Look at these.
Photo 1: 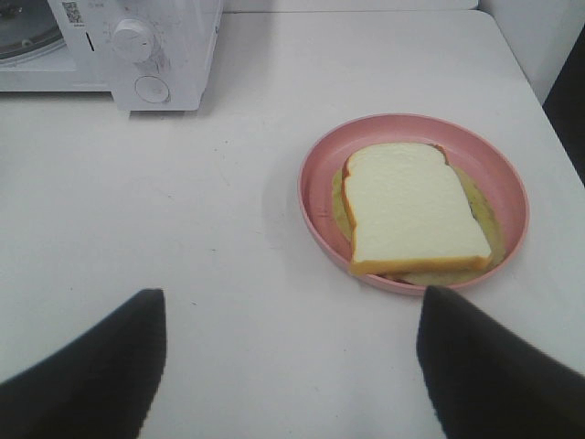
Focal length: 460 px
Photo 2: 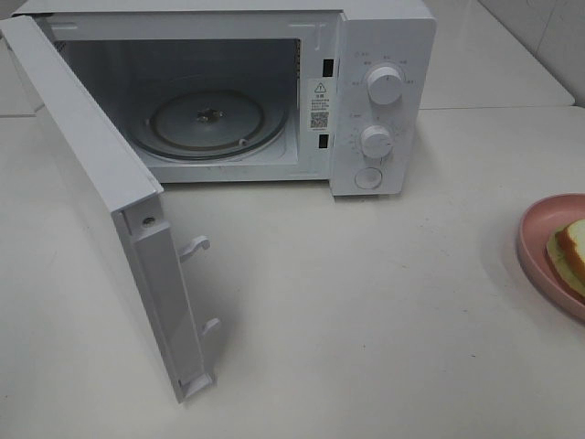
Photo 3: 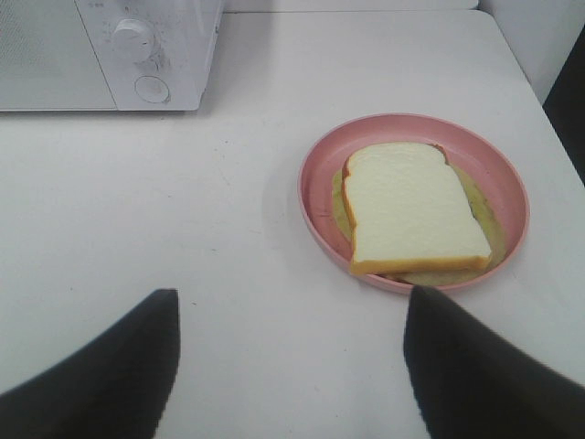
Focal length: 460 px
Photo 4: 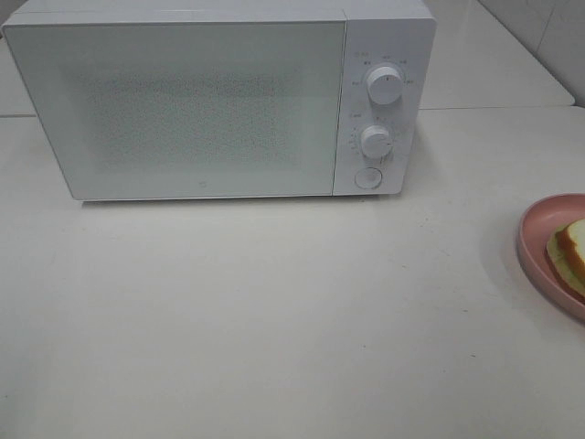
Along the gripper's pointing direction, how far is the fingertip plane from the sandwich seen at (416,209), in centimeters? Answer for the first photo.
24.9

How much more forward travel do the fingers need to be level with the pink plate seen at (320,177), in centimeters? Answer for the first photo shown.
33.2

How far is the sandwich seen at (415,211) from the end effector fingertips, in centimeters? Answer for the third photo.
27.7

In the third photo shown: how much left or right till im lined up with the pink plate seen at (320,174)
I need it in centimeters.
3.6 to the right

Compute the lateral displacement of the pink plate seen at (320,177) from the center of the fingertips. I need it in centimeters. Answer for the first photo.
3.5 to the right

